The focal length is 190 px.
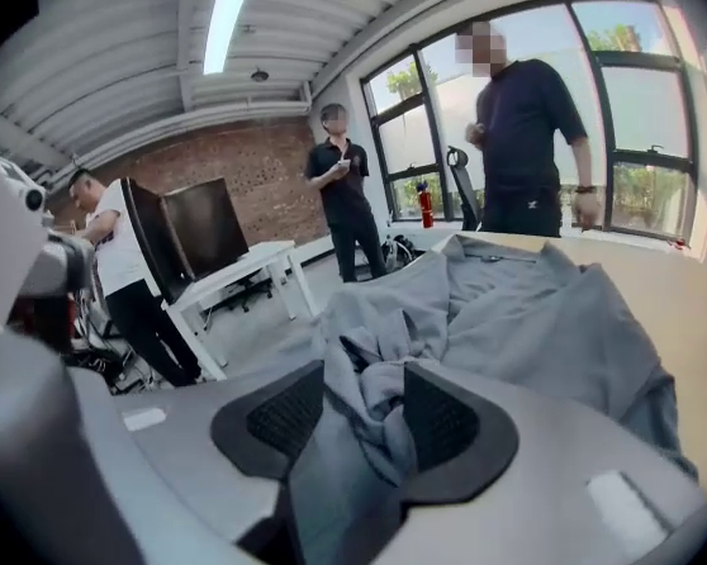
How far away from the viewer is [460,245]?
0.350 m

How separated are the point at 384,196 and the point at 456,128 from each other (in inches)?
51.32

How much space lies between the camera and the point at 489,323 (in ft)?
0.598

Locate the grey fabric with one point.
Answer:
(376, 389)

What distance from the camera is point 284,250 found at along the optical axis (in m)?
1.126

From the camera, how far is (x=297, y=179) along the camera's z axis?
2803mm

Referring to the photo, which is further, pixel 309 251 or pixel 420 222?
pixel 309 251

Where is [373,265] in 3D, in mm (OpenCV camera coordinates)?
(155, -135, 1489)

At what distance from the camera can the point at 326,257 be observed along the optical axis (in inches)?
132.56

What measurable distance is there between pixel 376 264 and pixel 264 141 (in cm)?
266.1

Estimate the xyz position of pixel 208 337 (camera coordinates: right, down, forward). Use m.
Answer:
(-1.085, 0.422, 1.229)

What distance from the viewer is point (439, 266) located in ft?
1.028

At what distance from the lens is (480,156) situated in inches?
58.38

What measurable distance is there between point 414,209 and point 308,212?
68.36 inches

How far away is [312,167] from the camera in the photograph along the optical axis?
1.181 meters

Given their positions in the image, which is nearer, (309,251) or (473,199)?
(473,199)

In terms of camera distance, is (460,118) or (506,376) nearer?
(506,376)

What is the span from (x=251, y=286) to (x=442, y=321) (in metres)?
2.696
